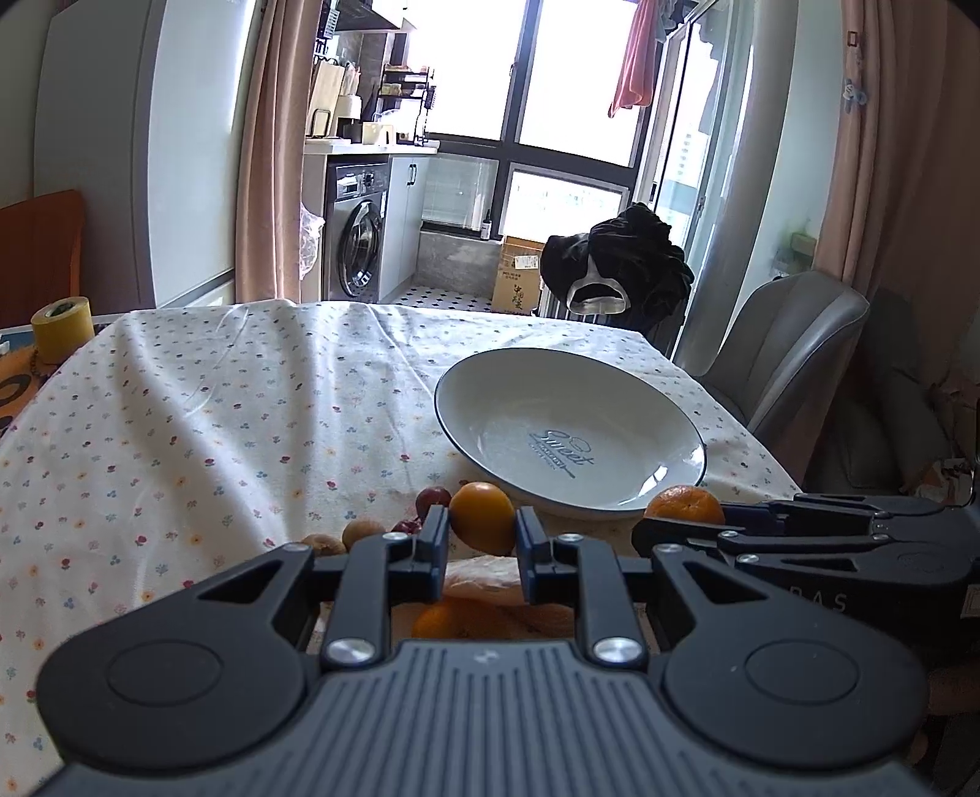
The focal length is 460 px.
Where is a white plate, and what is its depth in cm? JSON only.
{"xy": [569, 430], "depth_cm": 36.9}
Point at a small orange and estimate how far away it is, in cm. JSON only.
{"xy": [682, 502], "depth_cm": 18.9}
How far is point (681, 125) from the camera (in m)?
1.74
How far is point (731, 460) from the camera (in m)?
0.38
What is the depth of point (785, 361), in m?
0.92
